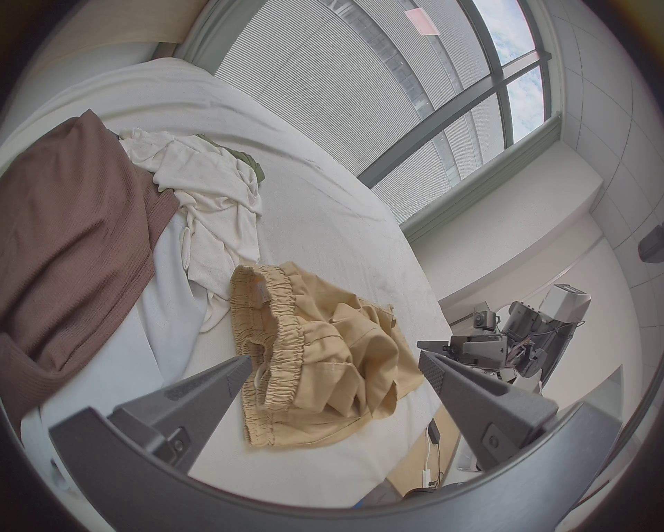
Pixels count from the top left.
The range from the camera to point (282, 251) is 31.6cm.
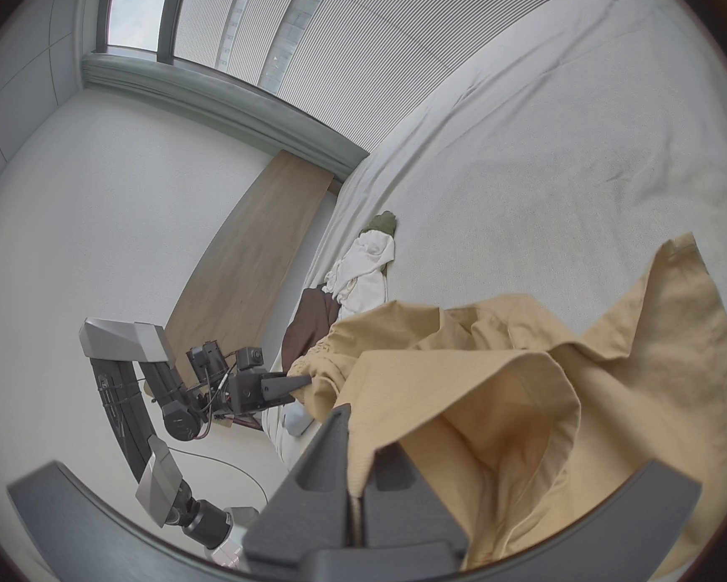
The range from the camera to point (510, 132) is 26.5cm.
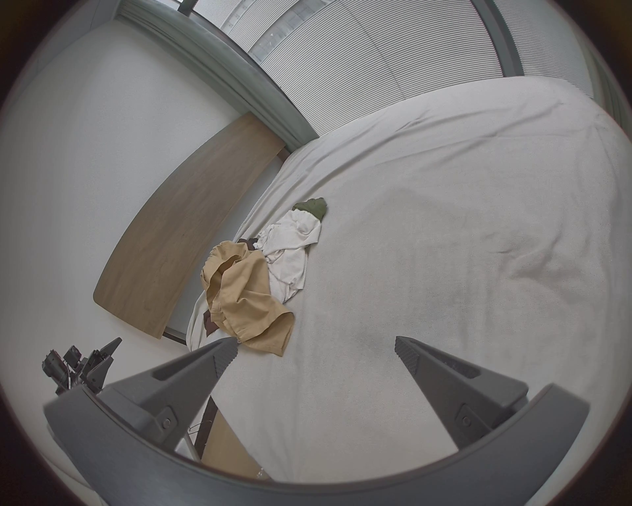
The range from the camera to point (282, 170) is 101.1cm.
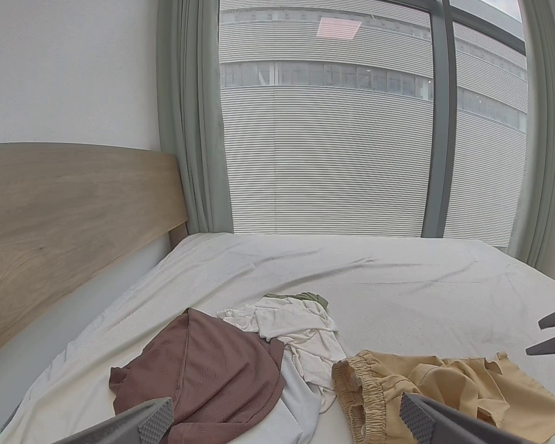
The range from the camera to point (246, 303) is 64.3cm.
